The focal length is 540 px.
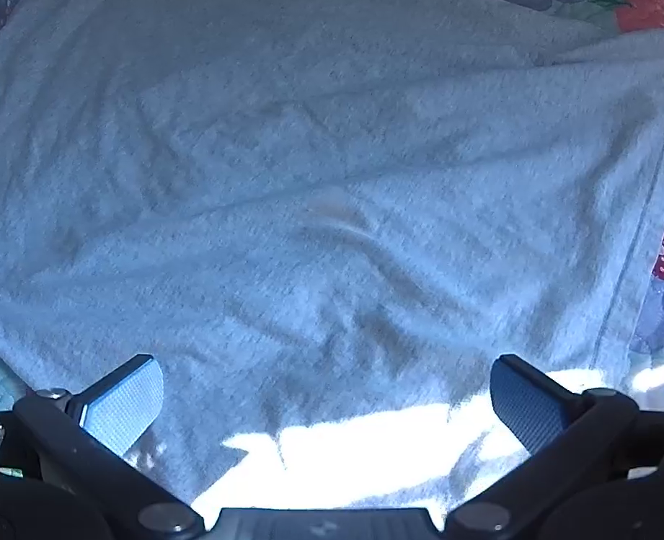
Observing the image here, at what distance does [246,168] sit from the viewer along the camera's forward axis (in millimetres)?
357

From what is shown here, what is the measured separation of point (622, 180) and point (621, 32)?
18.7cm

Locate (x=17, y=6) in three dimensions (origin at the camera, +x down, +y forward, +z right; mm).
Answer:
(-300, 492, -363)

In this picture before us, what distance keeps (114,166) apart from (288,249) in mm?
158

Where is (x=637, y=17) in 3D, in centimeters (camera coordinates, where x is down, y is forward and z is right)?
(-22.6, 39.8, 28.3)

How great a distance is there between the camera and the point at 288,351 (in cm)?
28.7

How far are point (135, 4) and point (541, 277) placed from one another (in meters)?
0.464

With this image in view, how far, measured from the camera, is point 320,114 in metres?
0.372

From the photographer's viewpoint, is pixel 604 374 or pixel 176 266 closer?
pixel 604 374

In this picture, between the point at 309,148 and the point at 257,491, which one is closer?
the point at 257,491

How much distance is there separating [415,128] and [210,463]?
245mm

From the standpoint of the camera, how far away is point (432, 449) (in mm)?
253

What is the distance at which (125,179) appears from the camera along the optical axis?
1.193 ft

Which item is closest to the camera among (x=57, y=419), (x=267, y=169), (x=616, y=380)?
(x=57, y=419)

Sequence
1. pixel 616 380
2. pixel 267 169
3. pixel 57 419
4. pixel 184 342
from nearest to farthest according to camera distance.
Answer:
pixel 57 419 → pixel 616 380 → pixel 184 342 → pixel 267 169

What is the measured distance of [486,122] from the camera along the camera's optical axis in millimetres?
345

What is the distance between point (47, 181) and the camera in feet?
1.270

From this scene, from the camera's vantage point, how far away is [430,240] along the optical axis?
1.009 ft

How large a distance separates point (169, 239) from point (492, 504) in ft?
0.987

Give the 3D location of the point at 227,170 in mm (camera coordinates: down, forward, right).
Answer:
(-67, 357, -71)

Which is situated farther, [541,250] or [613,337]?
[541,250]

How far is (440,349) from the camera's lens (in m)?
0.275

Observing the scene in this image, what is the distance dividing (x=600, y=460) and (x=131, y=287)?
300mm
